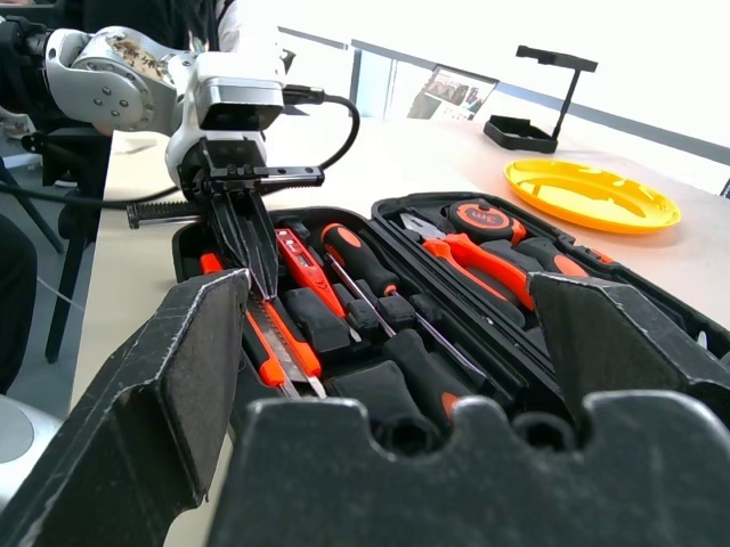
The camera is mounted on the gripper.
Would you say pixel (345,258) is behind pixel (710,266), depth-wise, from the camera's view? True or false? -> False
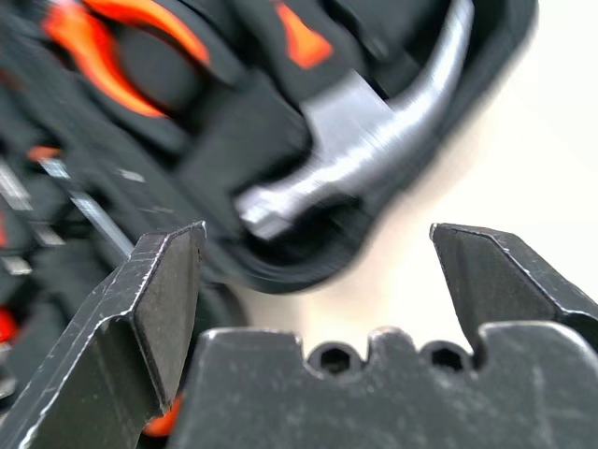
Would you say pixel (451,243) is behind pixel (23,333), depth-wise, from the camera's view? True or false? -> False
